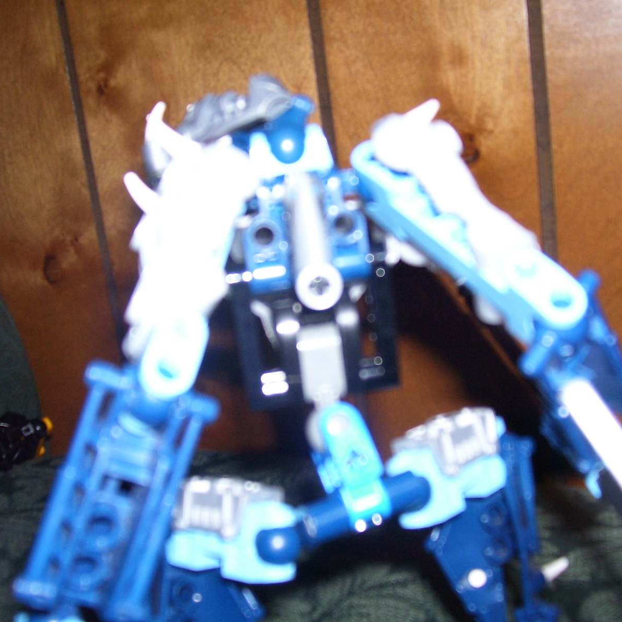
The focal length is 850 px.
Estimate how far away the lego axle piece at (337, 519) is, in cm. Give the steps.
Edge pixels: (257, 550), (426, 479)
Actual size ≈ 3.8 cm
Size in the image = sqrt((426 - 257)^2 + (550 - 479)^2) = 183 px
Depth = focal length * actual size / size in the image = 850 * 3.8 / 183 = 17.7 cm
